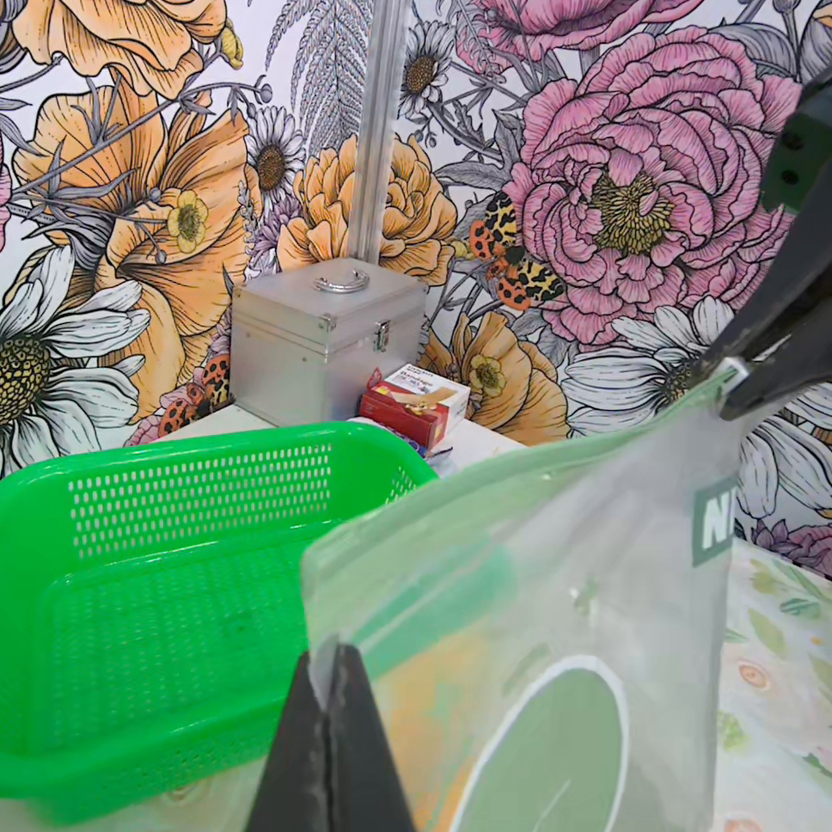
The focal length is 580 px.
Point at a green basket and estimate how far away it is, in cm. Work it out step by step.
Position in the image: (125, 633)
Opposite edges: (161, 444), (209, 775)
Span in pixels = √((209 − 161)² + (775 − 444)²) = 334 px
Real span ≈ 24.4 cm
Depth = focal length × real span / span in pixels = 580 × 24.4 / 334 = 42.4 cm
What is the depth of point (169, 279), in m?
0.669
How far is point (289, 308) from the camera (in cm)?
70.9
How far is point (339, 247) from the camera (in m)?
0.930
